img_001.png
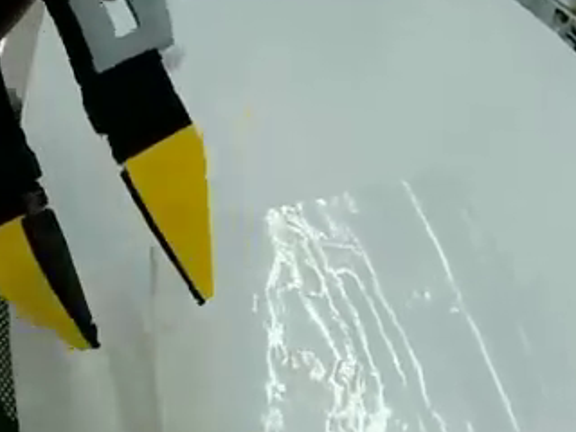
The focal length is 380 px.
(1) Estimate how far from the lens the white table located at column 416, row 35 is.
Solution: Roughly 41.7 centimetres from the viewpoint.
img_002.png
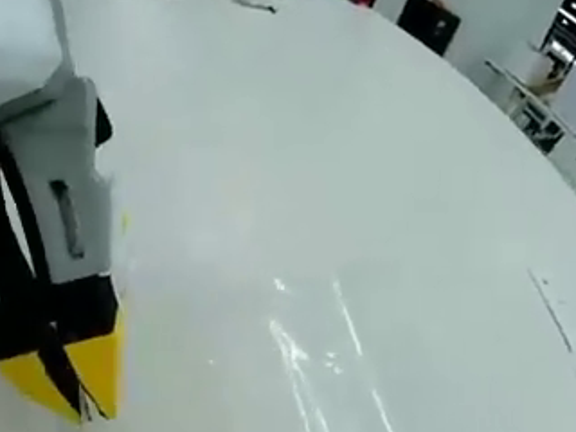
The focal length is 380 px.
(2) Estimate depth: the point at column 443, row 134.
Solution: That's 60.4 centimetres.
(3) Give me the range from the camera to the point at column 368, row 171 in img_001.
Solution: It's 25.0 centimetres away.
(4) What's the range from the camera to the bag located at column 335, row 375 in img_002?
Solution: About 23.4 centimetres from the camera.
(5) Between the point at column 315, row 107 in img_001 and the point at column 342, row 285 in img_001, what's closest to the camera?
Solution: The point at column 342, row 285 in img_001, I think.
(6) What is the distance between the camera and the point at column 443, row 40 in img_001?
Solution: It's about 43.3 centimetres away.
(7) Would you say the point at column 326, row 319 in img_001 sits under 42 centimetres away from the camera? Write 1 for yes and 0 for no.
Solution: 1
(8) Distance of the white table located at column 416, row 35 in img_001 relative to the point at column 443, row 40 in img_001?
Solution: roughly 4.7 centimetres
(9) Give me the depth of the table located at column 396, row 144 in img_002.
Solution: Its depth is about 49.6 centimetres.
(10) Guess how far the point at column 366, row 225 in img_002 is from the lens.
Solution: 34.9 centimetres, roughly.
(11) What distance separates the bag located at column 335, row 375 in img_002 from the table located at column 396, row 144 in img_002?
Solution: I'd say 34.9 centimetres.
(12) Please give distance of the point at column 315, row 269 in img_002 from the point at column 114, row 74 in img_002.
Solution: Roughly 32.0 centimetres.
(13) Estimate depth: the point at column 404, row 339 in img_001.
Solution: 18.6 centimetres from the camera.
